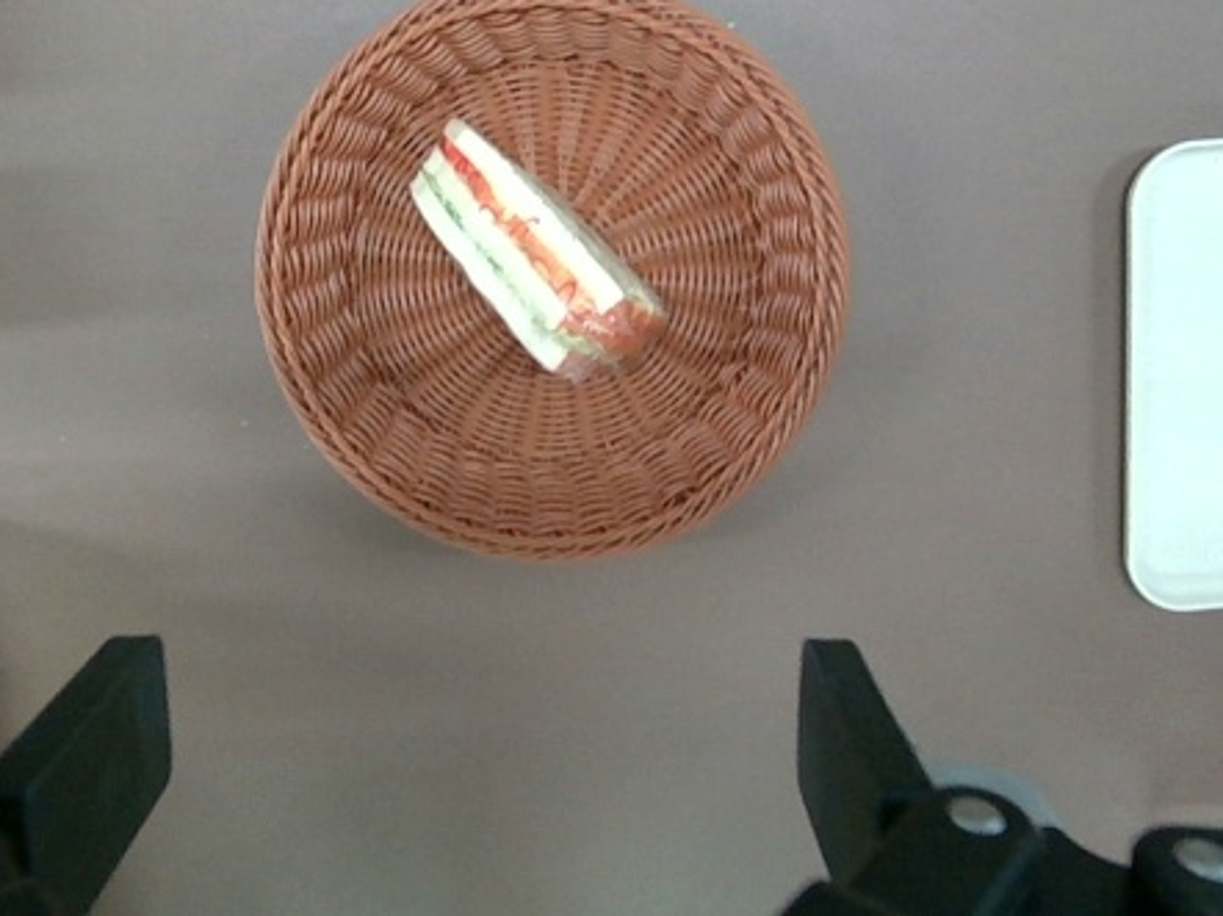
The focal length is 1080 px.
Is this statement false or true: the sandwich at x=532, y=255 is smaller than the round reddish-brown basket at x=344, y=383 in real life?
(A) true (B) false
A
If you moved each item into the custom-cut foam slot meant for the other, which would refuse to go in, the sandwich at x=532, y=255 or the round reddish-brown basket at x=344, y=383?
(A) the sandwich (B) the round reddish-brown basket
B
